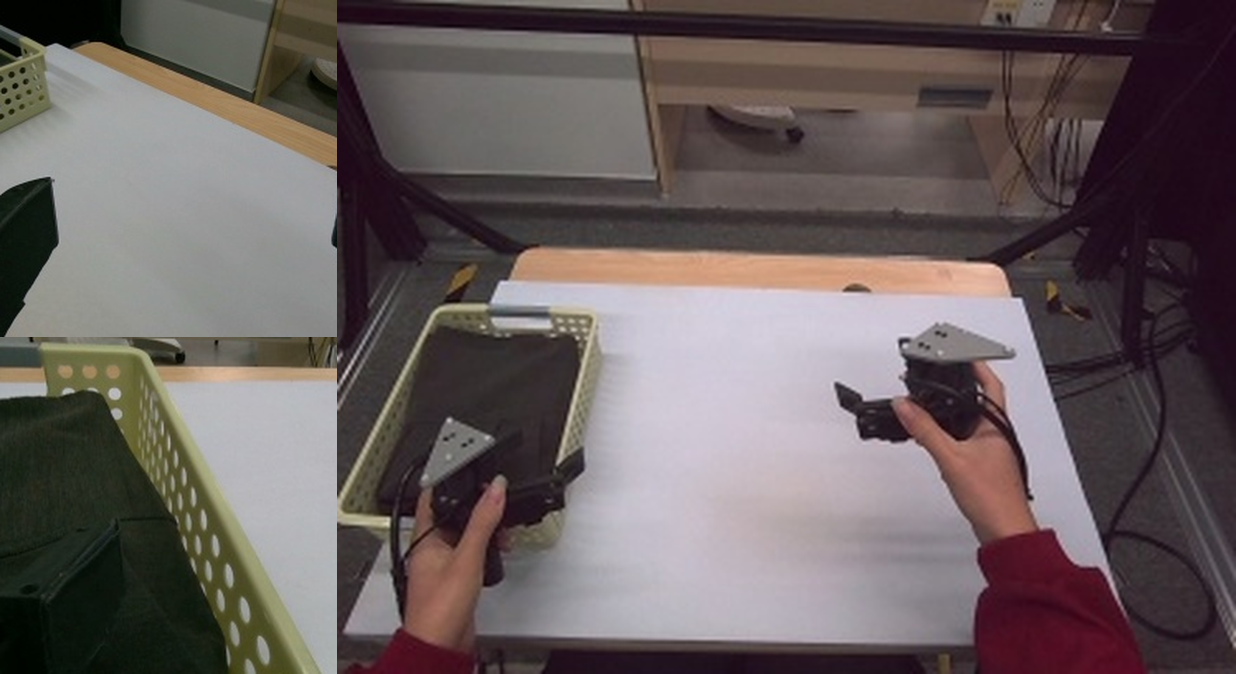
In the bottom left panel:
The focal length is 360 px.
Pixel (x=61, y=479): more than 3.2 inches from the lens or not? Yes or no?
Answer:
yes
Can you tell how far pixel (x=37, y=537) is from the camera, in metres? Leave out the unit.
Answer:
0.159
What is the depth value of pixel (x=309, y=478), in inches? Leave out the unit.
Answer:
11.6
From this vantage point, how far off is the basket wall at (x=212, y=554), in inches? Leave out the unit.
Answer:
5.8
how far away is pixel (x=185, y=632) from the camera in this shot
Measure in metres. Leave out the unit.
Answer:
0.133
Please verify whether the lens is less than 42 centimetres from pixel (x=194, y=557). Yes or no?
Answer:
yes
